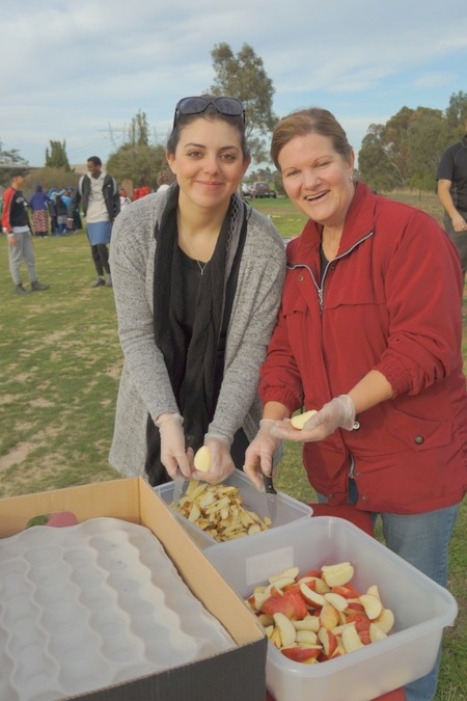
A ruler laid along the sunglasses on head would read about 0.5ft.
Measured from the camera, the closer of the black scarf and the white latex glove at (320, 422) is the white latex glove.
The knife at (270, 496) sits 6.6ft from the camera.
